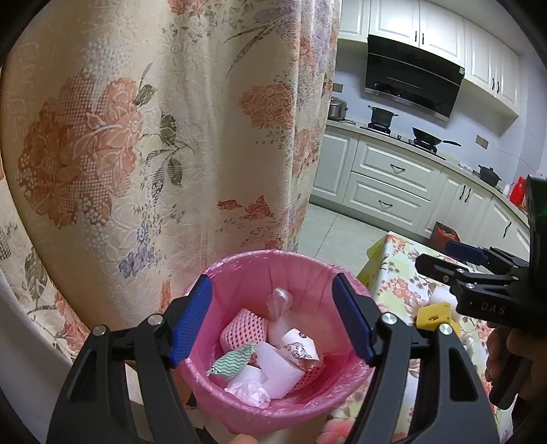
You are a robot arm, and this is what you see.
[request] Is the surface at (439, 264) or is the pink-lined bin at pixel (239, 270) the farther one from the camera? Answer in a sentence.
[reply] Between the surface at (439, 264) and the pink-lined bin at pixel (239, 270), the object deeper in the scene is the pink-lined bin at pixel (239, 270).
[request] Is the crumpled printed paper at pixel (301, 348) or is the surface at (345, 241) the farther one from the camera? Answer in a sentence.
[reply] Between the crumpled printed paper at pixel (301, 348) and the surface at (345, 241), the object deeper in the scene is the surface at (345, 241).
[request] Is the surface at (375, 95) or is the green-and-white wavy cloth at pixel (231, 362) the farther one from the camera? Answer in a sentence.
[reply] Between the surface at (375, 95) and the green-and-white wavy cloth at pixel (231, 362), the object deeper in the scene is the surface at (375, 95).
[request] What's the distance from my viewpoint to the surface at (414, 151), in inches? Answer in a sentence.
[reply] The estimated depth of the surface at (414, 151) from the camera is 49.4 inches.
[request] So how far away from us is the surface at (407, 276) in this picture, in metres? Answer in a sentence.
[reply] The surface at (407, 276) is at a depth of 0.394 metres.
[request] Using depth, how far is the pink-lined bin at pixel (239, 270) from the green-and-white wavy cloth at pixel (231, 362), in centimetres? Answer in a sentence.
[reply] The estimated distance from the green-and-white wavy cloth at pixel (231, 362) to the pink-lined bin at pixel (239, 270) is 14.7 centimetres.
